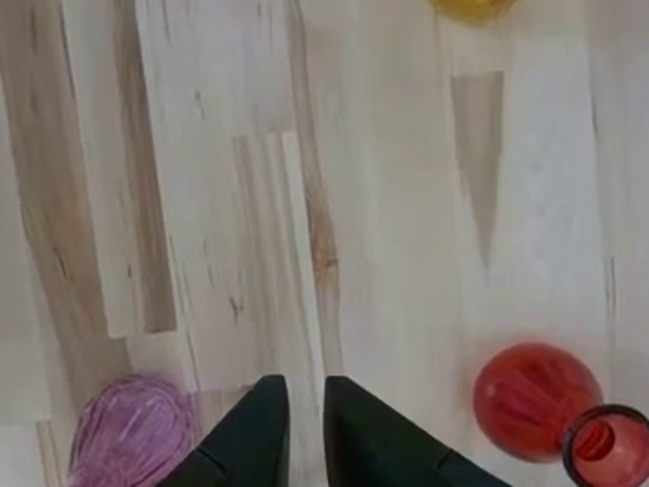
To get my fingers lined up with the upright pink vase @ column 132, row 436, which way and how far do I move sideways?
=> 8.9 cm left.
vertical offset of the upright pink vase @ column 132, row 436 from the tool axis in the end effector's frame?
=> 15.1 cm down relative to the gripper axis.
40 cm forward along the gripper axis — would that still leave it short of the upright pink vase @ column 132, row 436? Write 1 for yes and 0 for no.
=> 0
